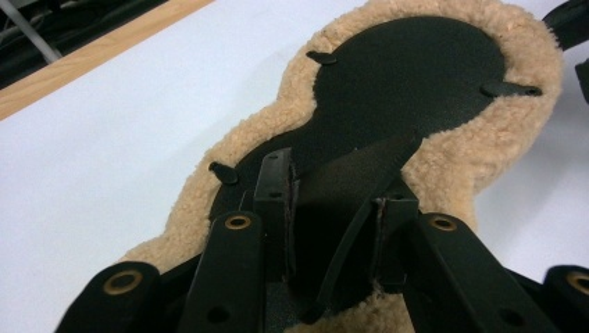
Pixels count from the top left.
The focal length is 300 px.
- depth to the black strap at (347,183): 8.0 centimeters
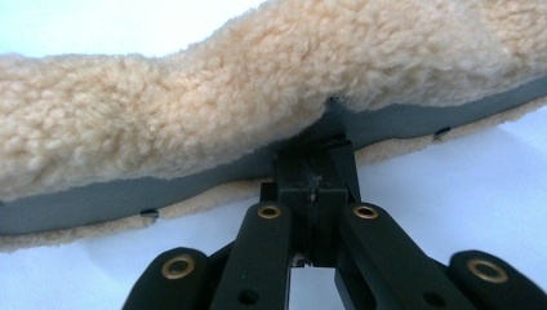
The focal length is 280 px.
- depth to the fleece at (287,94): 6.9 centimeters
